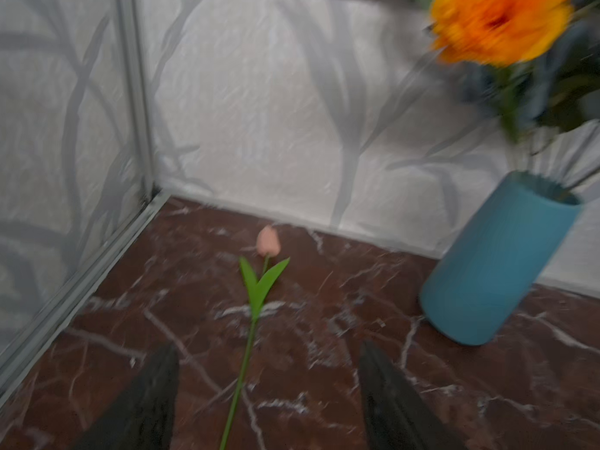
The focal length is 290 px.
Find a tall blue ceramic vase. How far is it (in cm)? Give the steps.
Position in the image: (481, 280)
Edge pixels: (443, 333), (551, 183)
Span in the image = √((551 − 443)² + (333 − 183)²) = 185 px
Real span ≈ 22.0 cm
Depth = focal length × real span ÷ span in the image = 290 × 22.0 ÷ 185 = 34.5 cm
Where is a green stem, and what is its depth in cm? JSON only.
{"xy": [239, 386], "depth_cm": 32.6}
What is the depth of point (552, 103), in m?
0.291
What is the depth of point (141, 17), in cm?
45.5
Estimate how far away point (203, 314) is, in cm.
38.9
